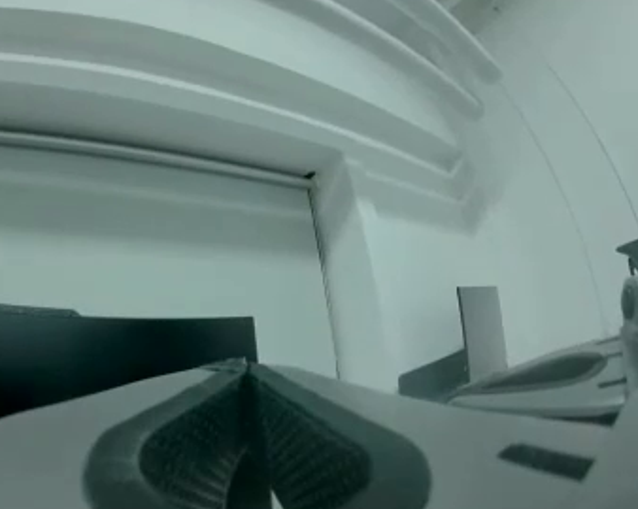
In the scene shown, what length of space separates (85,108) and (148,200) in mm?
316

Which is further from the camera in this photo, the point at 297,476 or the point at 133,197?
the point at 133,197

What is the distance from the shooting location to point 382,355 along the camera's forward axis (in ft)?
2.788

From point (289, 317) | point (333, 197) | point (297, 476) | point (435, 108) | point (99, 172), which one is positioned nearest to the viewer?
point (297, 476)

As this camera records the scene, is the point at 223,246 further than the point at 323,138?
No

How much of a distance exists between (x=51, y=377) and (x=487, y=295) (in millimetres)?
1196

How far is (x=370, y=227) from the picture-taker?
976mm

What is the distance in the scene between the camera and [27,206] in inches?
18.93

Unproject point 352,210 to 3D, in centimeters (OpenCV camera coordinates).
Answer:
(11.6, -15.2, 99.2)

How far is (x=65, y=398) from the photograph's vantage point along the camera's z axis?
0.180 m

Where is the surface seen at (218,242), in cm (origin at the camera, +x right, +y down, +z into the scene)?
(-30.2, -3.5, 81.8)

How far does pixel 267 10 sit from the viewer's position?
0.904 metres

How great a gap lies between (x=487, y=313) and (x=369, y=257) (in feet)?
1.552

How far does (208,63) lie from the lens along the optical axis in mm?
715

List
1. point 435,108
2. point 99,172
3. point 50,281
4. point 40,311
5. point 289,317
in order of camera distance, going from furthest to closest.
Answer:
point 435,108, point 289,317, point 99,172, point 50,281, point 40,311

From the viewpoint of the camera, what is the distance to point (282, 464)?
8.8 centimetres

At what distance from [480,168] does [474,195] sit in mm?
153

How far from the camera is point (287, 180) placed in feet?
3.416

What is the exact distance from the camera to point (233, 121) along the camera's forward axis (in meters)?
0.748

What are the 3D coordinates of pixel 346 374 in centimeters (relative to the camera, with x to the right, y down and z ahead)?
(10.1, 39.9, 94.2)

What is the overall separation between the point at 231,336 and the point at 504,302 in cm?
156.7

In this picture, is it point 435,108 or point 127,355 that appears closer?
point 127,355

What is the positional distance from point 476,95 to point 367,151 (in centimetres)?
98.9
